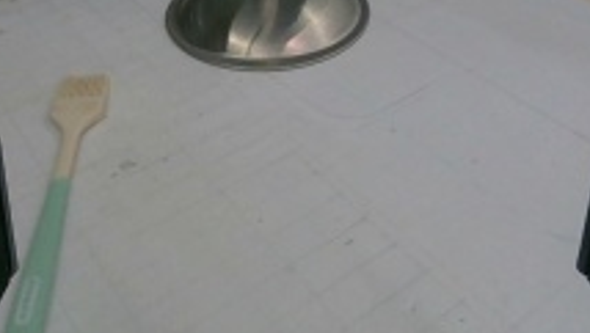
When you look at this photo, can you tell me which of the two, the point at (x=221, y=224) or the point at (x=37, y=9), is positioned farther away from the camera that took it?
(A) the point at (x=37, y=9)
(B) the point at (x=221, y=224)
A
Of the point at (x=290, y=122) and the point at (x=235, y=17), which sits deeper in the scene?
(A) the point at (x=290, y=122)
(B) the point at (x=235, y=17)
B
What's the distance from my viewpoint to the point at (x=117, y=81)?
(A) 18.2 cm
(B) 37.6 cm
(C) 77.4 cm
B
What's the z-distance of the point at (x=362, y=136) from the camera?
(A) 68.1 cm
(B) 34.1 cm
B
